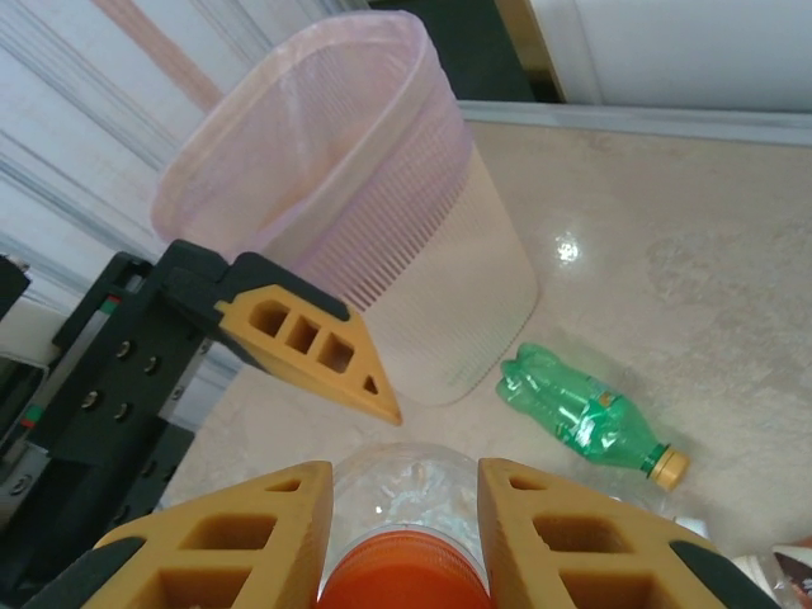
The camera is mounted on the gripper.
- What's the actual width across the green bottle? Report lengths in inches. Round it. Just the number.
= 2
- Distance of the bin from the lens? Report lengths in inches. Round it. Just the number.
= 12
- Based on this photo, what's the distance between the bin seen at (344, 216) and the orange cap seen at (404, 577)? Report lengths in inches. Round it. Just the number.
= 10
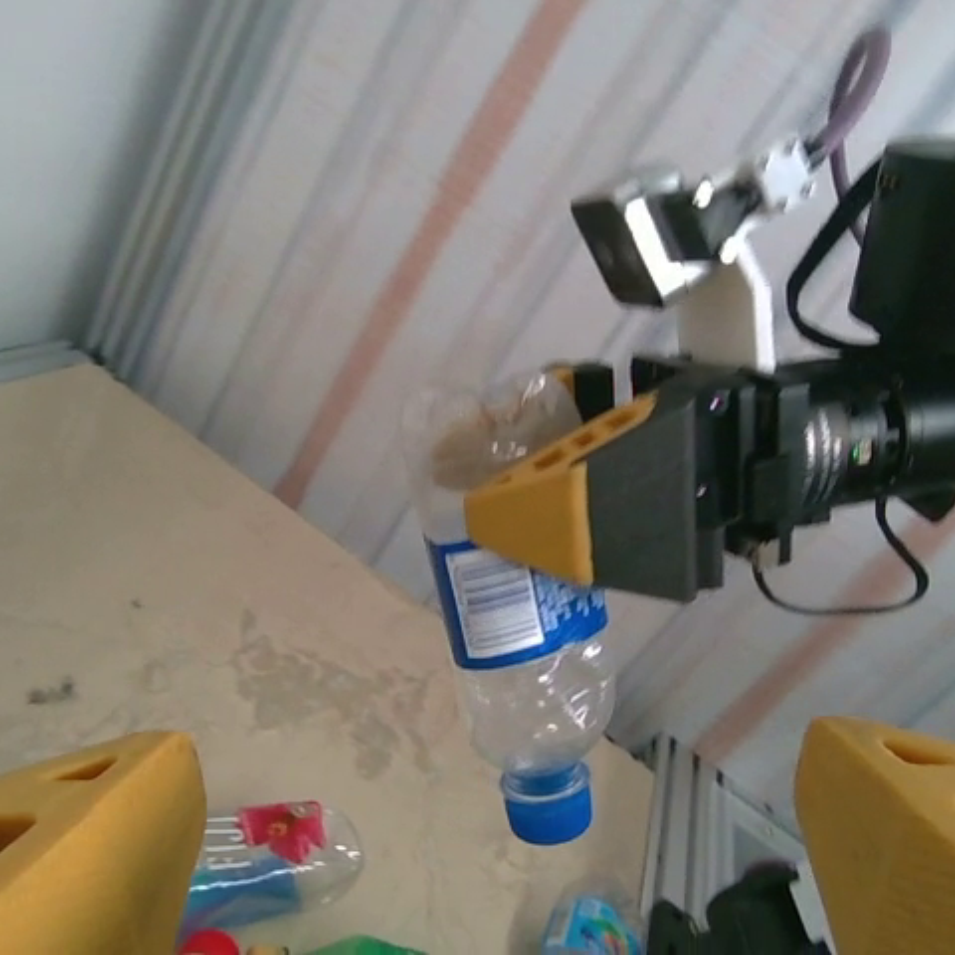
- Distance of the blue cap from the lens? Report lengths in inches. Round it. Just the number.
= 10
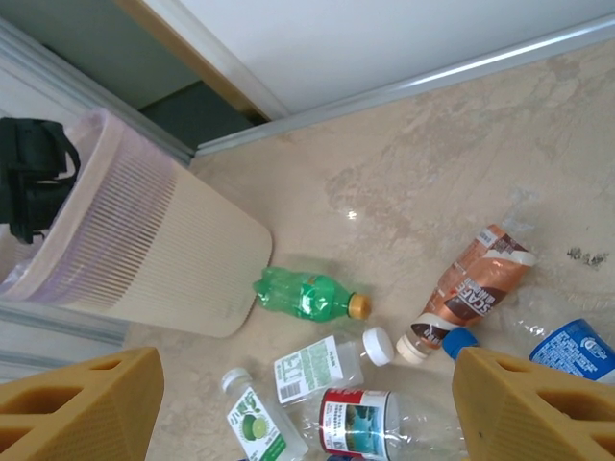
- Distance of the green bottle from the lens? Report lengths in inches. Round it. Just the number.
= 19
